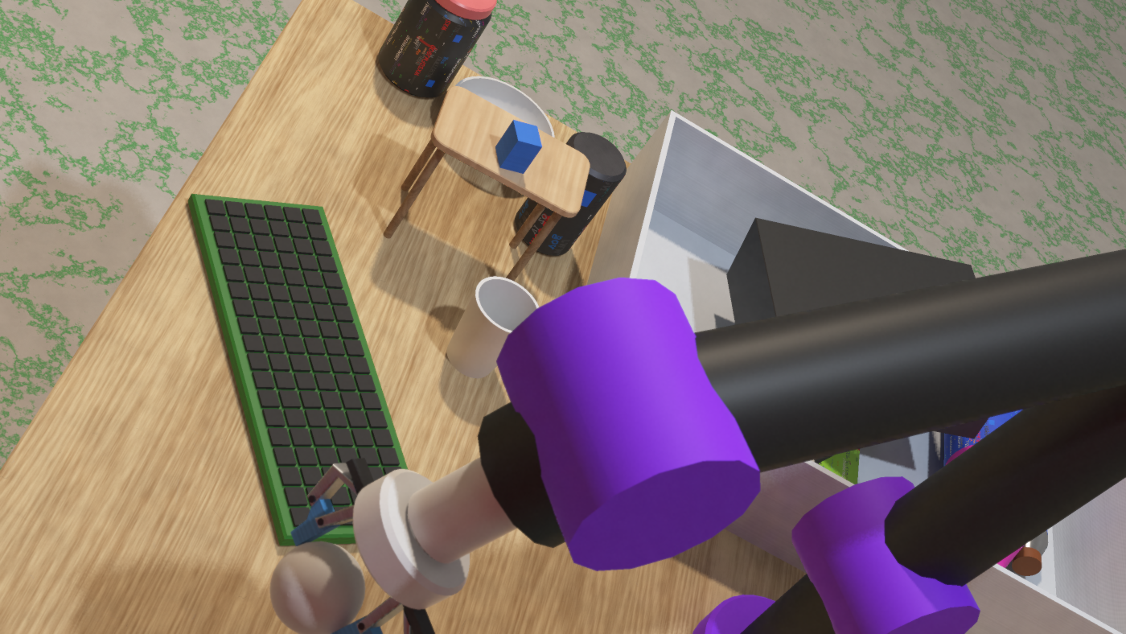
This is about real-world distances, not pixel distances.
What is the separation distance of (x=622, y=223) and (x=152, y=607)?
2.200 ft

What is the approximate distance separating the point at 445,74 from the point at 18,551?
73.8 centimetres

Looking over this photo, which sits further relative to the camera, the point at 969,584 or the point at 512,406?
the point at 969,584

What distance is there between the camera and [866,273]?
1.66m

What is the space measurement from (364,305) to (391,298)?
0.107ft

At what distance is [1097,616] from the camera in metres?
1.64

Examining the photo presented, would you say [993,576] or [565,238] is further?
[565,238]

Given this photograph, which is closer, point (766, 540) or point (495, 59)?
point (766, 540)

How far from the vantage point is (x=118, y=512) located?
48.10 inches

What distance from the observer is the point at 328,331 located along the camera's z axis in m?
1.42

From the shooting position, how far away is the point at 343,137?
1.63 meters

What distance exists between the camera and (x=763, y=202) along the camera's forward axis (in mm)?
1775

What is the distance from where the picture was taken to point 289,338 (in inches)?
54.92

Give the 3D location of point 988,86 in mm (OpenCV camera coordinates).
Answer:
(1128, -611, 4330)

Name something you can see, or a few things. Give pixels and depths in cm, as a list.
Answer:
- block [518, 146]: 147.7 cm
- keyboard [294, 351]: 138.8 cm

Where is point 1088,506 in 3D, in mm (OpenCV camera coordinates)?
(565, 204, 1756)

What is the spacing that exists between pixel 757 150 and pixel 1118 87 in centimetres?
173.8

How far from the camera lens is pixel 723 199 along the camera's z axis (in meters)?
1.78
